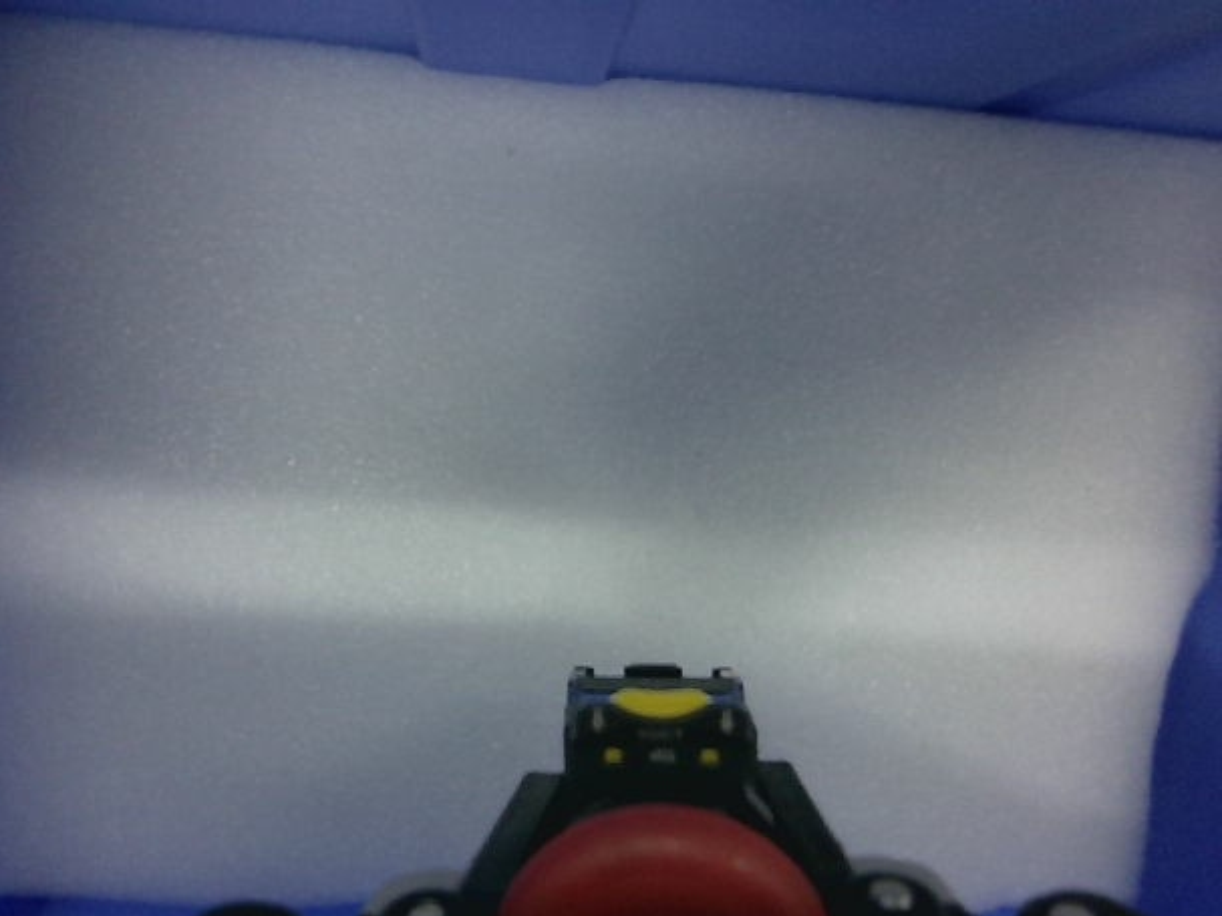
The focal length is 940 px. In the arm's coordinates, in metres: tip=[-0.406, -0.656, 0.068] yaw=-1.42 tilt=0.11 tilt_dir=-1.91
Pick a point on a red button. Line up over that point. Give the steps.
Red button: pixel (647, 884)
Where the gripper would land: (619, 723)
Offset right in the image ≈ -0.008 m, ignoring height (the point only appears right of the landing spot because of the viewpoint)
Offset up in the image ≈ 0.015 m, ignoring height (the point only appears below the landing spot because of the viewpoint)
Image right, in the arm's axes = (cos(yaw), sin(yaw)) = (cos(-1.42), sin(-1.42)) = (0.150, -0.989)
Image up, in the arm's axes = (-sin(yaw), cos(yaw)) = (0.989, 0.150)
Move = offset right × image right + offset up × image up = -0.008 × (0.150, -0.989) + 0.015 × (0.989, 0.150) = (0.014, 0.010) m
Goal = tip + move = (-0.406, -0.656) + (0.014, 0.010) = (-0.392, -0.646) m
Length of the move = √(0.014² + 0.010²) = 0.017 m
Lined up already (within 0.02 m)? 0.017 < 0.02, so yes
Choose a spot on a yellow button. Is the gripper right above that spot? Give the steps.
Yellow button: pixel (647, 703)
Where the gripper would land: (619, 723)
Offset right in the image ≈ -0.001 m
Offset up in the image ≈ 0.024 m
Image right, in the arm's axes = (cos(yaw), sin(yaw)) = (cos(-1.42), sin(-1.42)) = (0.150, -0.989)
Image up, in the arm's axes = (-sin(yaw), cos(yaw)) = (0.989, 0.150)
Move = offset right × image right + offset up × image up = -0.001 × (0.150, -0.989) + 0.024 × (0.989, 0.150) = (0.024, 0.005) m
Goal = tip + move = (-0.406, -0.656) + (0.024, 0.005) = (-0.382, -0.651) m
Length of the move = √(0.024² + 0.005²) = 0.025 m
Lined up (within 0.02 m)? 0.025 ≥ 0.02, so no
